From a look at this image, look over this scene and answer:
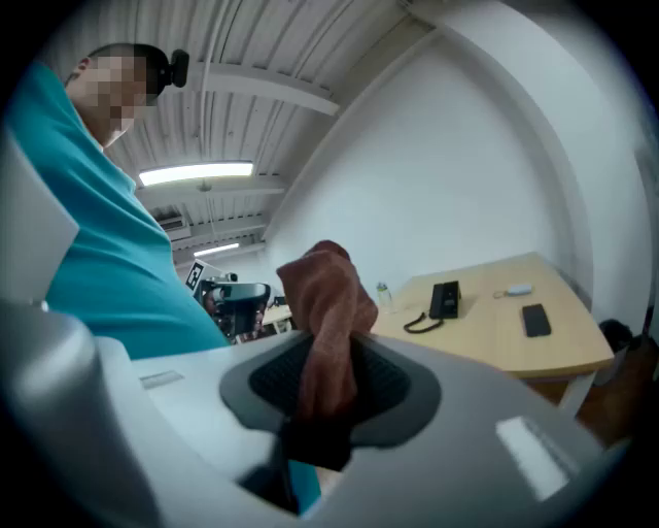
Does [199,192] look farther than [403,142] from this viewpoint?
Yes

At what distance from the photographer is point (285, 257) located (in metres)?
3.89

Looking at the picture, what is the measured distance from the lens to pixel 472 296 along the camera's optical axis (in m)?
0.56

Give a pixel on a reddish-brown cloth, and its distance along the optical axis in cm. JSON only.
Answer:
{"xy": [324, 298], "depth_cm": 10.6}

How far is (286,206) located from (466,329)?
10.998ft

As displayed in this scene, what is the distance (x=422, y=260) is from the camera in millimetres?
1247

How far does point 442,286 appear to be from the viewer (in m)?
0.62

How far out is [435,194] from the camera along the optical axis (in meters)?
1.03

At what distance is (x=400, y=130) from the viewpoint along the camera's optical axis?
41.94 inches

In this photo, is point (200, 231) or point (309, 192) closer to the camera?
point (309, 192)

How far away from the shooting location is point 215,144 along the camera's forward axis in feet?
4.88

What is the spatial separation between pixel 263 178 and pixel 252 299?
9.360 ft

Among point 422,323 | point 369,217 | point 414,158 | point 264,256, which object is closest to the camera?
point 422,323

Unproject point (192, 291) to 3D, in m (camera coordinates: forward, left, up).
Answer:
(0.242, 0.270, -0.063)

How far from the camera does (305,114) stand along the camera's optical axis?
156.2cm

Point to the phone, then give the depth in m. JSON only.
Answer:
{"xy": [444, 298], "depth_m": 0.560}

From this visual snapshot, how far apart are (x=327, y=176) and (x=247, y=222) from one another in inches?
119.51

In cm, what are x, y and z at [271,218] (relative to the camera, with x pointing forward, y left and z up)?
(377.4, 150.3, 104.8)

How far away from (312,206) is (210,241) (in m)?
3.85
